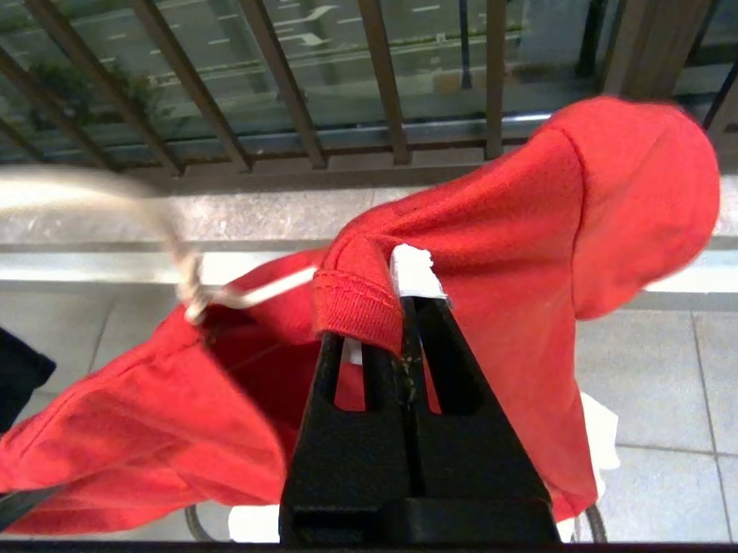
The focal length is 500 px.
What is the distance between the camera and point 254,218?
2.685 ft

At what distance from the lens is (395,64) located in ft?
2.010

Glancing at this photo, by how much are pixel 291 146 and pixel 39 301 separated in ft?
2.859

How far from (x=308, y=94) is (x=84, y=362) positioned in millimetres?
843

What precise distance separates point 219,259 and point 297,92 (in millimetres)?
382

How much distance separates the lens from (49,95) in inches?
27.81

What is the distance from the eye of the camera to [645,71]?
21.60 inches

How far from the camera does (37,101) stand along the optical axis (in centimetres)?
70.2

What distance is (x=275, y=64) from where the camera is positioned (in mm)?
608

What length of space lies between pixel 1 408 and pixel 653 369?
93.4 cm

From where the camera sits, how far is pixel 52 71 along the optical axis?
0.674 m

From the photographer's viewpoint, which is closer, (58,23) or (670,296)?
(58,23)

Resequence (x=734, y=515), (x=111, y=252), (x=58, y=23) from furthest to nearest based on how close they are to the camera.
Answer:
(x=111, y=252) → (x=734, y=515) → (x=58, y=23)

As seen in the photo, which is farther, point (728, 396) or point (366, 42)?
point (728, 396)

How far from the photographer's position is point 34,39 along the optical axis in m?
0.629

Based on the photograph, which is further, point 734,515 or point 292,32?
point 734,515

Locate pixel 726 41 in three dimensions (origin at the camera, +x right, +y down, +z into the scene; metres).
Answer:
(0.376, -0.248, 0.541)

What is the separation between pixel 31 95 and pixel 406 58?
54.3 centimetres

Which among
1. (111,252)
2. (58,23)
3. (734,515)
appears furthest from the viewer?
(111,252)

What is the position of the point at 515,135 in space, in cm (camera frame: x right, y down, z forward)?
(19.4, -18.7, 67.1)

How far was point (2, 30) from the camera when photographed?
0.621 meters

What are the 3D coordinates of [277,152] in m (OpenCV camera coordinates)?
(-0.148, -0.199, 0.792)

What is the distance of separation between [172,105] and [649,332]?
2.852 ft
